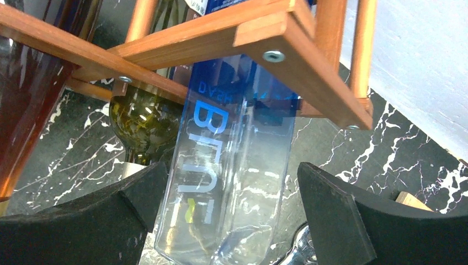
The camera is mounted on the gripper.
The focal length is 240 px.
**Euclidean distance, fingertips → the wine rack at [257, 27]?**
8.9 centimeters

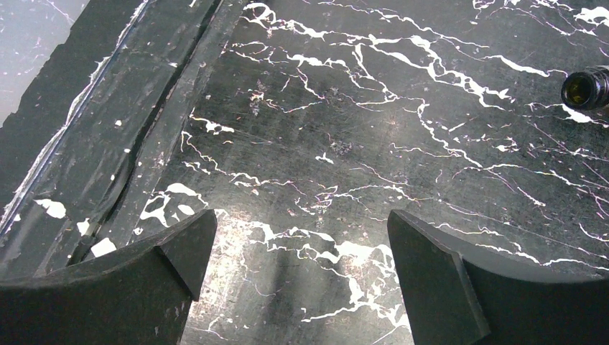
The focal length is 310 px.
**Euclidean distance, fingertips → the dark bottle at [584, 93]?**
21.3 centimeters

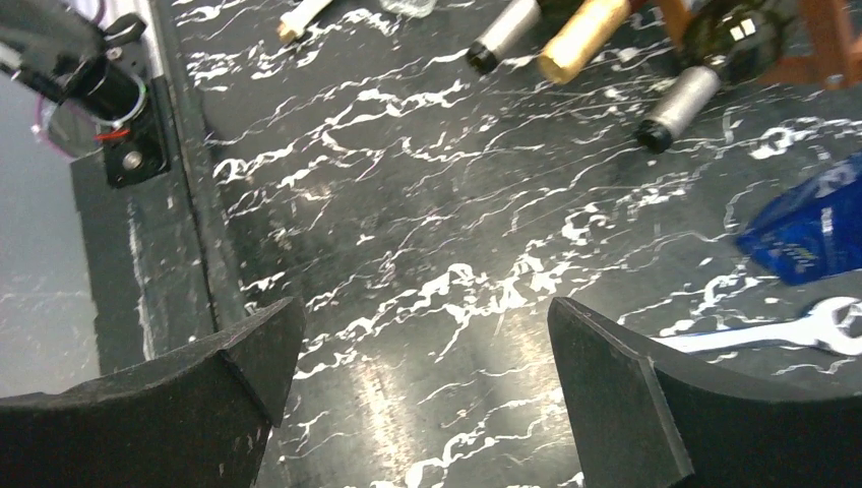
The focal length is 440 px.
**Euclidean distance, fingertips → the wrench at [815, 330]?**
38.3 centimeters

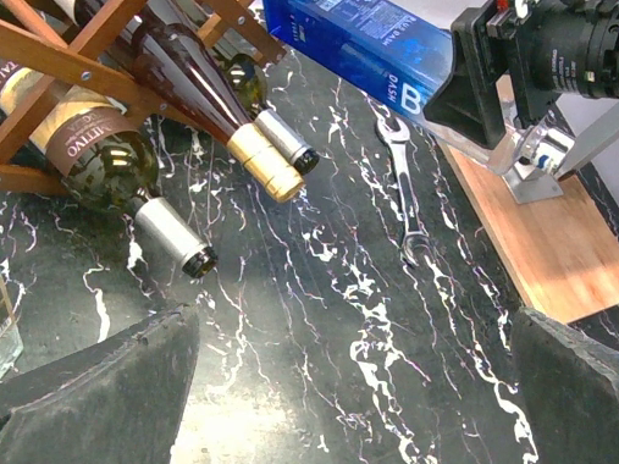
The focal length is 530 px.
**Euclidean distance, fingertips → the gold cap at [250, 145]?**
29.4 centimeters

